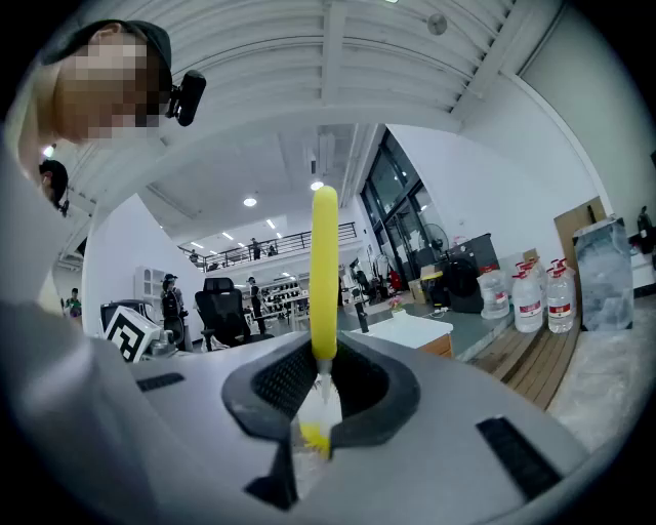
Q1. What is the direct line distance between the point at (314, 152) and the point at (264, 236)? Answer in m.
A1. 4.05

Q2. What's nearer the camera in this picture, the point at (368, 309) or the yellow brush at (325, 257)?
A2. yellow brush at (325, 257)

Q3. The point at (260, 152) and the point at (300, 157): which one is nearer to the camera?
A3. point at (260, 152)

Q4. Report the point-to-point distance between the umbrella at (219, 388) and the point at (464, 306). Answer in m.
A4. not visible

